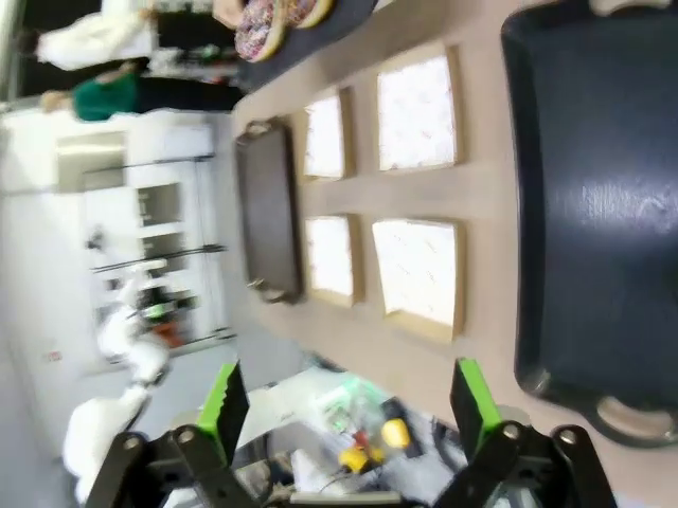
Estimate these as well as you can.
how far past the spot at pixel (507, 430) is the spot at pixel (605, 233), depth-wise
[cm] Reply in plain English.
19.6cm, approximately.
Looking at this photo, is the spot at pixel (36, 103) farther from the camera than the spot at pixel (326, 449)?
Yep
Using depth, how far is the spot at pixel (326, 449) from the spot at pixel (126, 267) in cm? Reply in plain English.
Somewhere around 353.6cm.
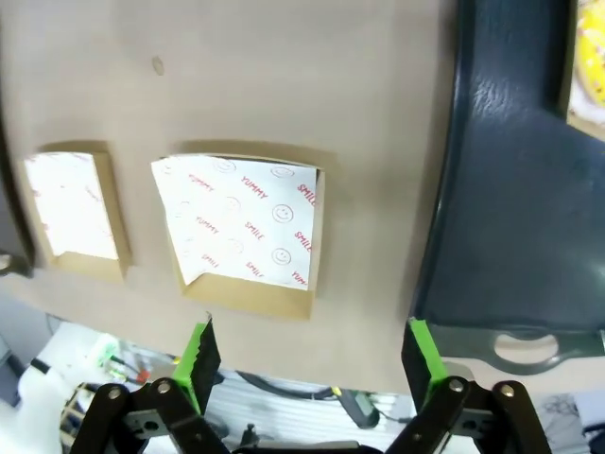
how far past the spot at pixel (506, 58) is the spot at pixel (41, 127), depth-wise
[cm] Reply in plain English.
10.2cm, approximately.
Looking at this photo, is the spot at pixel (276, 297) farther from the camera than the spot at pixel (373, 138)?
Yep
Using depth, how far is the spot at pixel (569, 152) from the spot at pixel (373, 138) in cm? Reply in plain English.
Somewhere around 15.9cm.
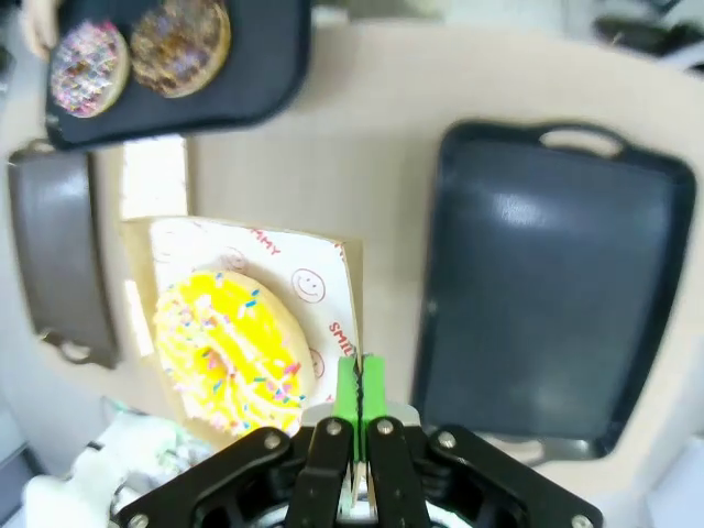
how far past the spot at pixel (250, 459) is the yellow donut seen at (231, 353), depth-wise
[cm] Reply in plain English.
8.3cm, approximately.
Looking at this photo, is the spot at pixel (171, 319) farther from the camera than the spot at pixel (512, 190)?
Nope
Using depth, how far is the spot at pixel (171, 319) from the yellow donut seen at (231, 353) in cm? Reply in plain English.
Somewhere around 3.6cm.
